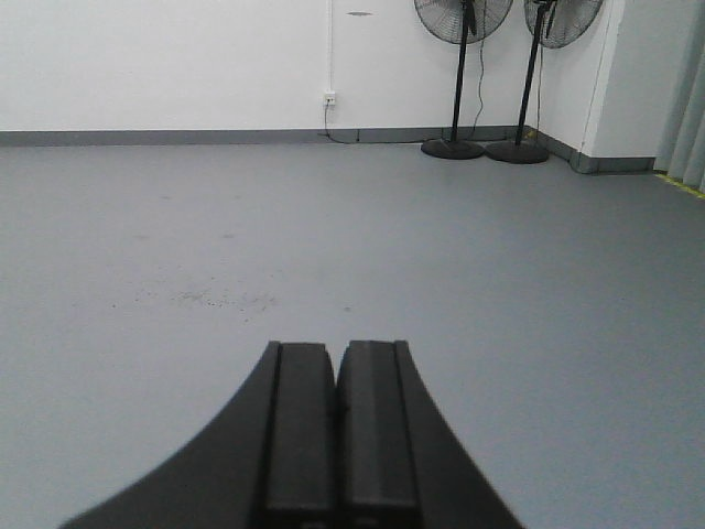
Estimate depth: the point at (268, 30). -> It's 329.7 cm away.
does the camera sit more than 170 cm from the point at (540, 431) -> no
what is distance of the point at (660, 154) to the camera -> Close to 313.0 cm.
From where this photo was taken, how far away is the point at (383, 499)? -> Approximately 8.9 cm.
